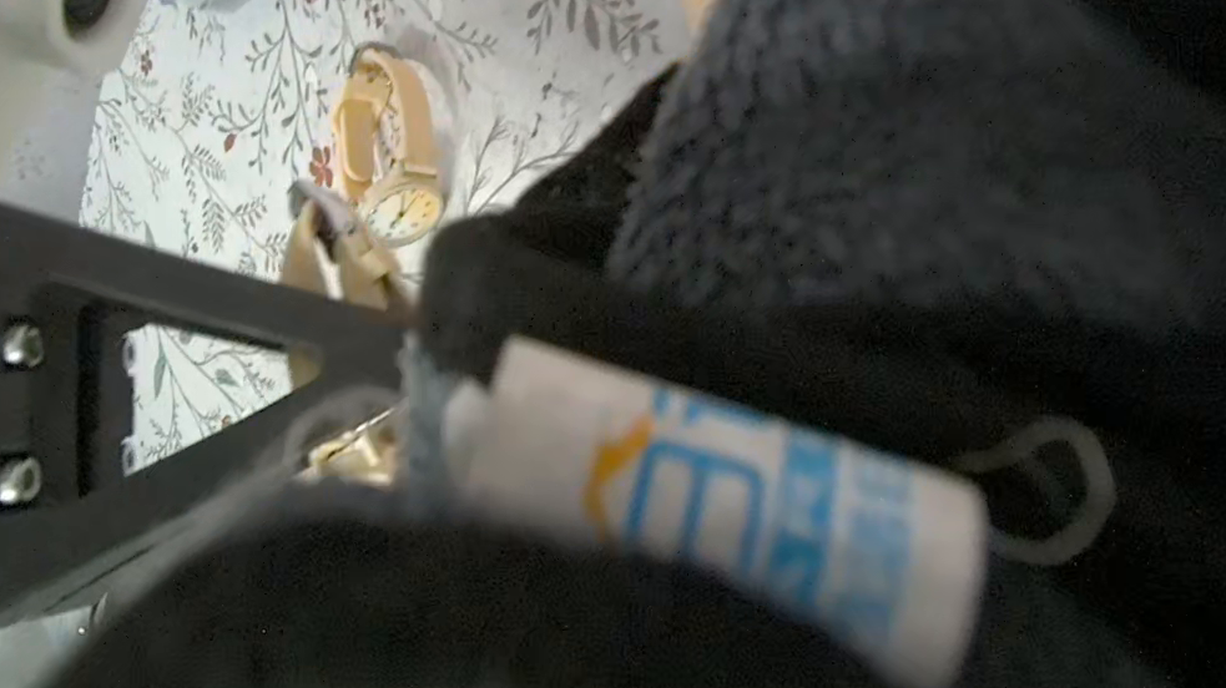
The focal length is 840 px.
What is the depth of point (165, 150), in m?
0.462
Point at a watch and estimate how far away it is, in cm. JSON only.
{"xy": [387, 166], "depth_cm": 32.0}
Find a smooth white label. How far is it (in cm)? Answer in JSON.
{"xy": [752, 489], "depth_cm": 5.9}
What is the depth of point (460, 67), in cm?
31.5
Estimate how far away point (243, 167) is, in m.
0.408
